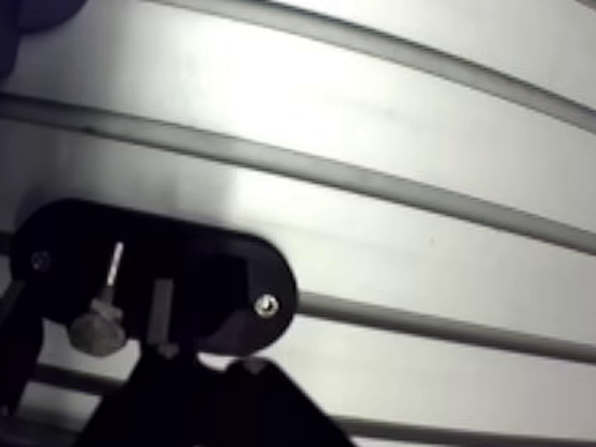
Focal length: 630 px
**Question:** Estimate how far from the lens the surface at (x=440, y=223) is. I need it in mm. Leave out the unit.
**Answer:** 238

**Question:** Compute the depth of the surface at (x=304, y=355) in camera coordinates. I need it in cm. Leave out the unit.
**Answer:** 24.0

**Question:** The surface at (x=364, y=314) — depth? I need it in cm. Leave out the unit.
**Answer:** 24.6

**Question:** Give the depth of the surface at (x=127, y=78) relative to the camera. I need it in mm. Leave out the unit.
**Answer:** 203

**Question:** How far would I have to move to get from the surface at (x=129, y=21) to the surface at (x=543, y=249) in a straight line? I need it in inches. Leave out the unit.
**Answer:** 7.3

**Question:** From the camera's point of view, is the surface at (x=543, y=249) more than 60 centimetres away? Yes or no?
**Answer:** no

